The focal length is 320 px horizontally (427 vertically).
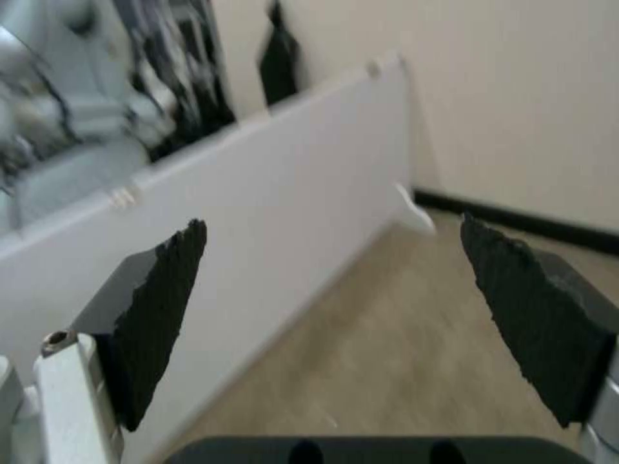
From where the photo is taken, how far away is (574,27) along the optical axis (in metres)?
0.695

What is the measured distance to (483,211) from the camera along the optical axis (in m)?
0.974

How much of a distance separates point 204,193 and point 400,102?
0.687 meters

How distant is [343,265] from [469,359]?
0.402m

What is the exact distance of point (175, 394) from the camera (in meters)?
0.673

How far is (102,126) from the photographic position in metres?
0.840

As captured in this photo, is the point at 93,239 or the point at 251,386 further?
the point at 251,386

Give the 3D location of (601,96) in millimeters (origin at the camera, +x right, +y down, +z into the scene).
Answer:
(651, -225, 703)

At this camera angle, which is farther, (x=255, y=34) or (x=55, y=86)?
(x=255, y=34)

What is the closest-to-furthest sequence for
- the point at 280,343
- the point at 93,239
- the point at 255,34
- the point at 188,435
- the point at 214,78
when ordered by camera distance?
the point at 93,239
the point at 188,435
the point at 280,343
the point at 255,34
the point at 214,78

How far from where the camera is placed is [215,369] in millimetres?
726

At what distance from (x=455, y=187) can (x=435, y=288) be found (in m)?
0.339

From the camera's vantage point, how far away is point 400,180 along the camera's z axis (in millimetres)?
1091

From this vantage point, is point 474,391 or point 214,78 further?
point 214,78

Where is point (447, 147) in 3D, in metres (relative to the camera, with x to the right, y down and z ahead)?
(0.441, -0.201, 1.010)

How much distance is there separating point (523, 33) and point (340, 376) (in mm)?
755

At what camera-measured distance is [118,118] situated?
858 millimetres

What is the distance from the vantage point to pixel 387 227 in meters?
1.074

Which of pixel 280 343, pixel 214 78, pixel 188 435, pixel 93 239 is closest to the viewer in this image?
pixel 93 239

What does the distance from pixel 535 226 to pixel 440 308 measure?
0.366 metres

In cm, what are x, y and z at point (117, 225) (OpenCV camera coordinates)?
(-32.5, -0.8, 53.1)

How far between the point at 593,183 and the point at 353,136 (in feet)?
1.946

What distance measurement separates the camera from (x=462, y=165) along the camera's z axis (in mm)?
992
